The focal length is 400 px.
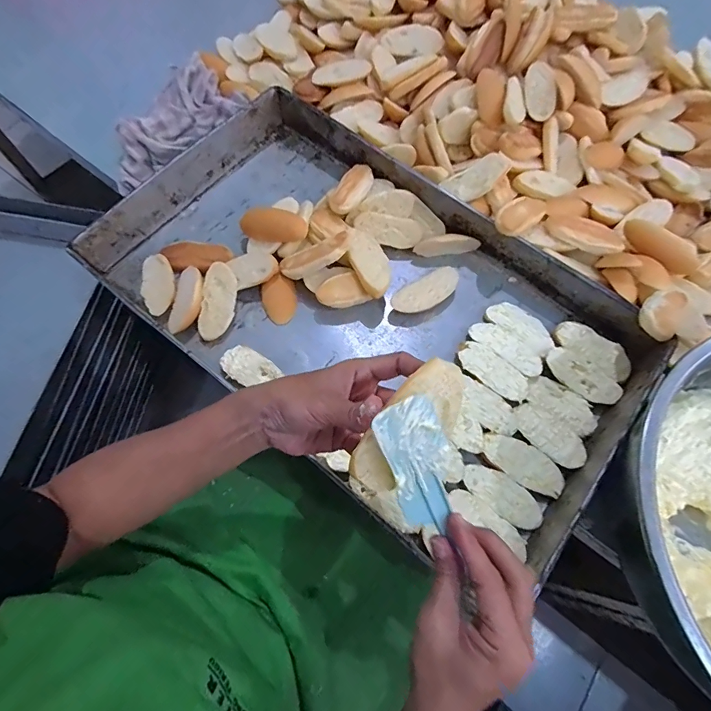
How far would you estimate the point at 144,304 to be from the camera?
20.20 inches

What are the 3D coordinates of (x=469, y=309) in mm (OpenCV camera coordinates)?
(148, -60, 523)

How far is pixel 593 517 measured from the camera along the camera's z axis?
430 mm

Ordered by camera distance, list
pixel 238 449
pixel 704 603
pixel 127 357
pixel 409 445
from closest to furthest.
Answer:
pixel 409 445, pixel 238 449, pixel 704 603, pixel 127 357

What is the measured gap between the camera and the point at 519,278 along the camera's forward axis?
53.3 cm

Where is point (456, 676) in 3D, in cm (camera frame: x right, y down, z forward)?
(5.8, 18.6, 23.4)

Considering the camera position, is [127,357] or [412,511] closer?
[412,511]

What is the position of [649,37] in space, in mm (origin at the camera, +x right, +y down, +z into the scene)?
(441, -478, 607)

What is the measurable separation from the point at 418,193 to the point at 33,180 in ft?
4.111

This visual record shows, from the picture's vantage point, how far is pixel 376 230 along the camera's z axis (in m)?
0.527

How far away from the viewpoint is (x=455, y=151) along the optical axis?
23.43 inches

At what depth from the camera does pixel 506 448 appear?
1.444ft

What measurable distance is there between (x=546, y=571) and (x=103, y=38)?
4.465 feet

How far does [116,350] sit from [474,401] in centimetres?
67.4

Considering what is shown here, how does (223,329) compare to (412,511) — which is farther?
(223,329)

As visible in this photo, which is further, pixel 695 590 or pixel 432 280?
pixel 432 280

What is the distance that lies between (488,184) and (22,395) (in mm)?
973

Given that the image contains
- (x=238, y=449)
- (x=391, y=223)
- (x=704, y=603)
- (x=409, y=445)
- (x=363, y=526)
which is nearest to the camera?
(x=409, y=445)

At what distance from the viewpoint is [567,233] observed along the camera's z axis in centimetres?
50.6

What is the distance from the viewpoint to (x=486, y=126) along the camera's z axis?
0.563 meters

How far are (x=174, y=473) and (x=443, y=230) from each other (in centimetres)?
43.5

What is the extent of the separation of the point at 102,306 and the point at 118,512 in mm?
511

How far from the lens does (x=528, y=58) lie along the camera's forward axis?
0.587 metres
